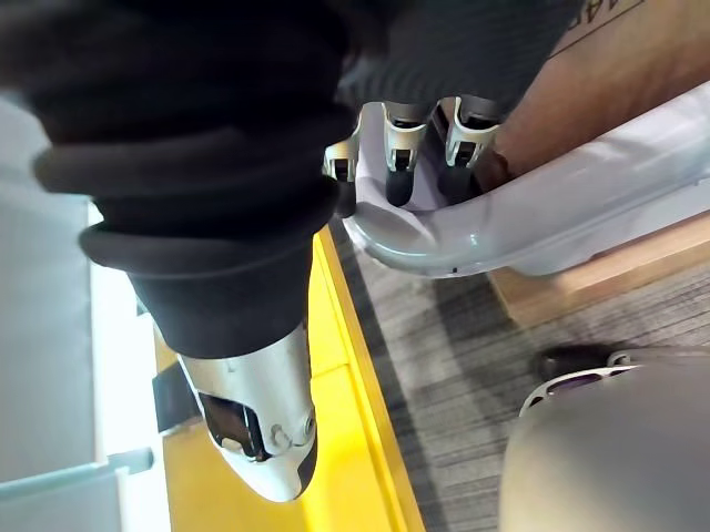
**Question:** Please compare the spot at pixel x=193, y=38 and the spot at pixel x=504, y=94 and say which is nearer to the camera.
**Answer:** It's the spot at pixel x=193, y=38.

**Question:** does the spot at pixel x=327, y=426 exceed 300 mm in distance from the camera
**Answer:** Yes.

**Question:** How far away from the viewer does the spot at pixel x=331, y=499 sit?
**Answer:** 456 mm from the camera.

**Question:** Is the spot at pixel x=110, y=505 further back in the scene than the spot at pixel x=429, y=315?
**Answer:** Yes.

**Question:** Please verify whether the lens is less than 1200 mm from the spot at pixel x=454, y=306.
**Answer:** Yes.

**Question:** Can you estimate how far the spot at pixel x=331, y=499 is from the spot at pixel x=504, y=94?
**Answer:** It's about 520 mm.

